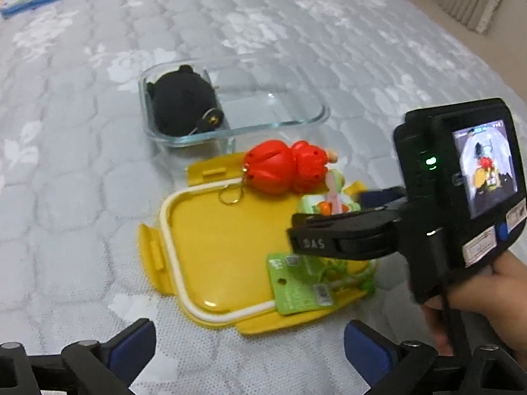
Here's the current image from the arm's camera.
Jaw opening for the red toy @ (277, 167)? -> 4.1 centimetres
Please estimate the real-world length of the red toy @ (277, 167), taking its longest visible dimension. -> 7.6 centimetres
Between the grey floral quilted mattress @ (17, 170) and the black plush toy @ (184, 102), how far is it? -> 19.6 centimetres
